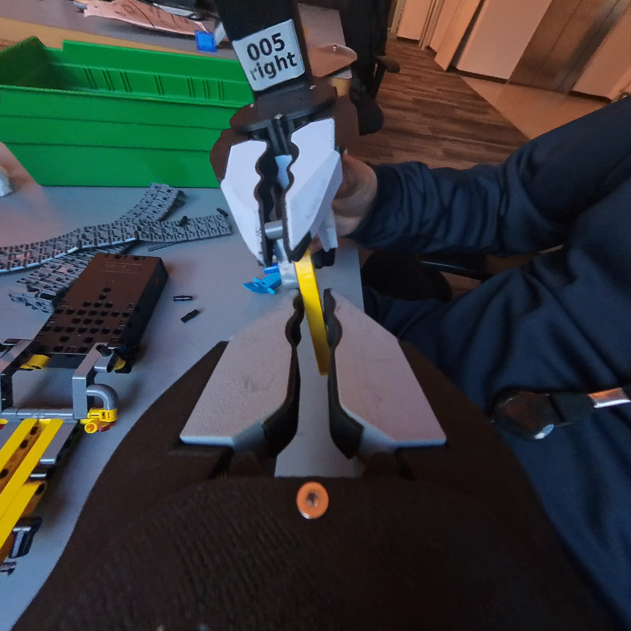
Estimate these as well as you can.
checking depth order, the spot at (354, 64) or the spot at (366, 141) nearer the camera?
spot at (354, 64)
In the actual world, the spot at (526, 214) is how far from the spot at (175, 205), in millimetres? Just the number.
428
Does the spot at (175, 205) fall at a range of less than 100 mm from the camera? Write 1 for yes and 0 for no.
0
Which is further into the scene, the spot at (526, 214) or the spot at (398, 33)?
spot at (398, 33)
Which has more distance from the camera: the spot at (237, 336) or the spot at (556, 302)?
spot at (556, 302)
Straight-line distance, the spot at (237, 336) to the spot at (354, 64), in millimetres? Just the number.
1975
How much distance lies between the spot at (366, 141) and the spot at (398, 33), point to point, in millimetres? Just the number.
4770
